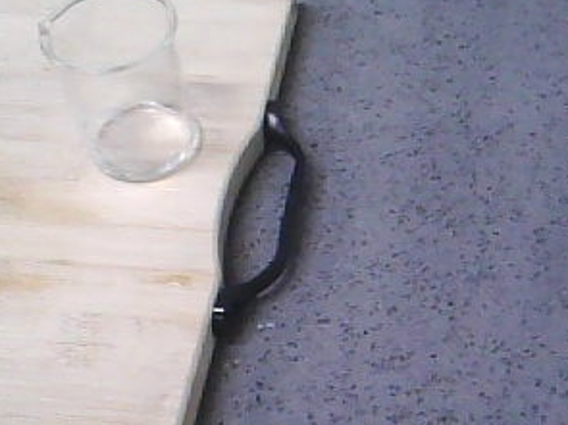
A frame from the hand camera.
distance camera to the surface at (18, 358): 32 centimetres.
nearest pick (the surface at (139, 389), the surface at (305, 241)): The surface at (139, 389).
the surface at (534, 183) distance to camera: 38 centimetres.
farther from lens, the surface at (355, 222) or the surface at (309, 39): The surface at (309, 39).
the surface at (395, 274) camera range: 35 centimetres.
